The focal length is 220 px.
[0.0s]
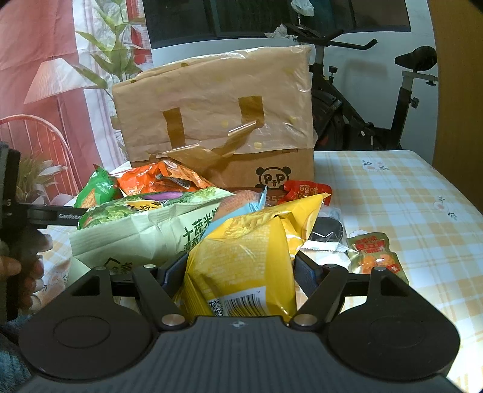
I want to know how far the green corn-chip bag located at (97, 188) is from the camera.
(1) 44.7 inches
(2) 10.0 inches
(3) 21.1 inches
2
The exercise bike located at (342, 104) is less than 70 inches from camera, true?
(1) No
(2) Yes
2
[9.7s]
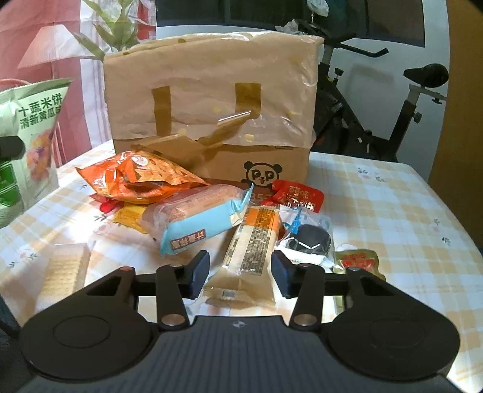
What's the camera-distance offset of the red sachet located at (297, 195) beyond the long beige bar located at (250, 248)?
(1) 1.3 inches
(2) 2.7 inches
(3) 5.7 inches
2
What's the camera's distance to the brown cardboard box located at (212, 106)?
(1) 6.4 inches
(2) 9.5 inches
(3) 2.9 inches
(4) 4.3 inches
2
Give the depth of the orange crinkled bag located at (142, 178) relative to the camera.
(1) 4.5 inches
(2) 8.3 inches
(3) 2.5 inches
2
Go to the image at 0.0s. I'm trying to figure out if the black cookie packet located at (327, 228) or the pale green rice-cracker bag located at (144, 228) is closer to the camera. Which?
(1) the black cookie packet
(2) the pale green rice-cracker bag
2
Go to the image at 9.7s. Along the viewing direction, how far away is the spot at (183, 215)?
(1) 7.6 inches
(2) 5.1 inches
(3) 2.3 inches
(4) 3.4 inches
1
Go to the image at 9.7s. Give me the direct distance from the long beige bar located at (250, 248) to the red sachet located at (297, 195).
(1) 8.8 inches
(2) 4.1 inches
2
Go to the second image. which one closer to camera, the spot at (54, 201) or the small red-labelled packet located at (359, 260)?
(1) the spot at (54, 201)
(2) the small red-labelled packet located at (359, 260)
2
